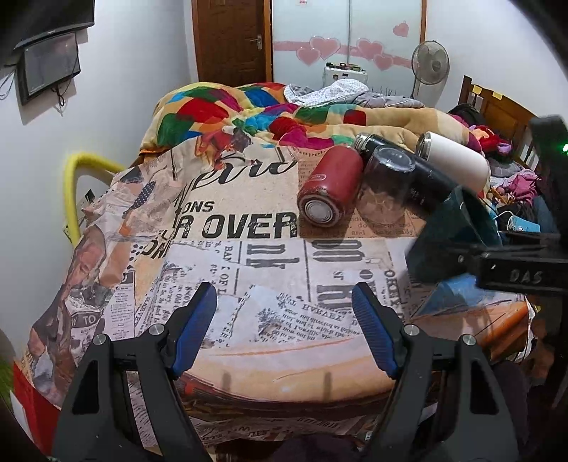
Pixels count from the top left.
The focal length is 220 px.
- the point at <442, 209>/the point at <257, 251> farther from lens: The point at <257, 251>.
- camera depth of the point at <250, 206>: 0.295 metres.
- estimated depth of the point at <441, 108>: 1.364 metres.
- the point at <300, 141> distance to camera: 0.576 metres.
